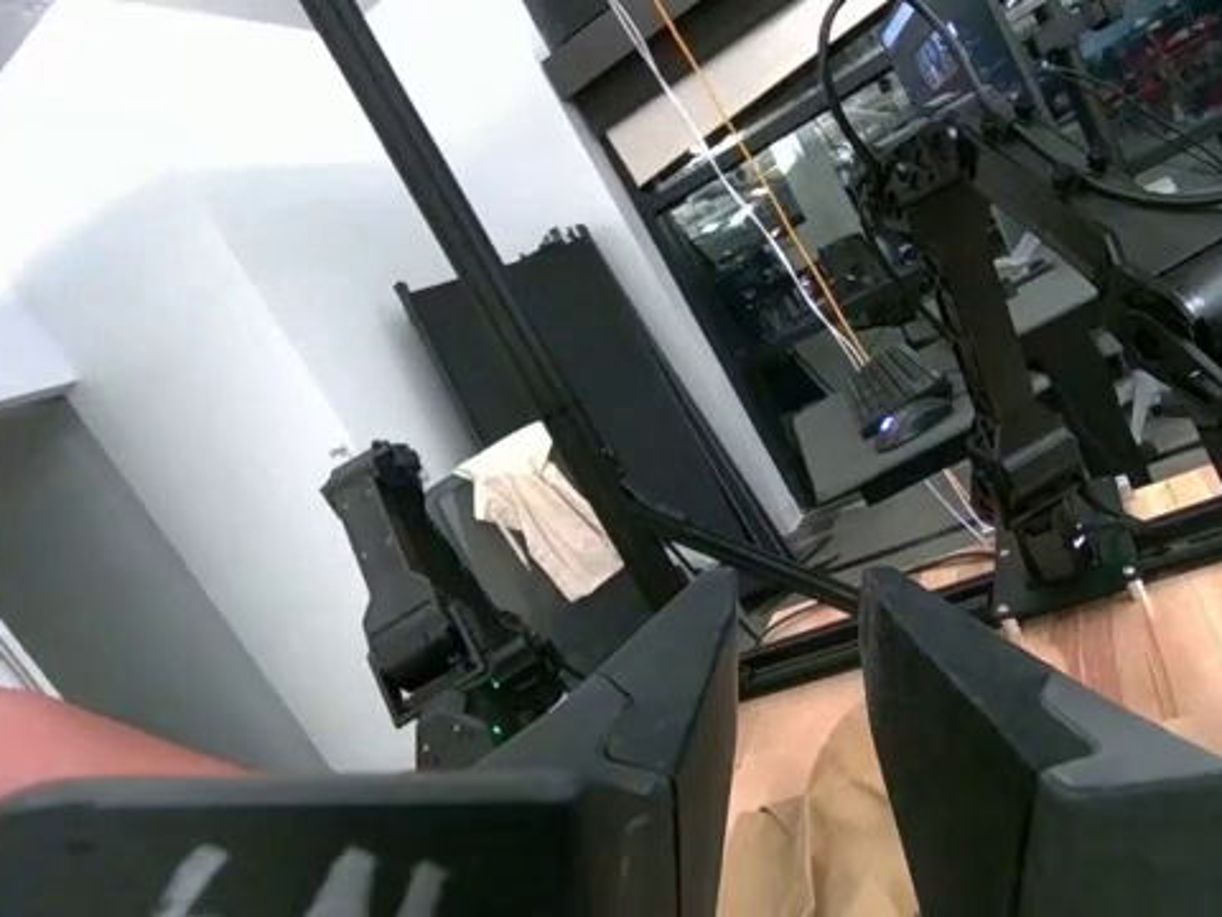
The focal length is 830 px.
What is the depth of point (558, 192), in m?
3.595
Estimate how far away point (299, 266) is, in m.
3.132
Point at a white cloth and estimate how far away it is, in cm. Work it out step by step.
Position in the image: (525, 497)
Opposite edges: (493, 444), (582, 596)
Apparent span = √((582 − 493)² + (596 − 444)²) = 176 px
Real span ≈ 43.7 cm
Distance = focal length × real span ÷ apparent span = 830 × 43.7 ÷ 176 = 206.1 cm
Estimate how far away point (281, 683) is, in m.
3.544
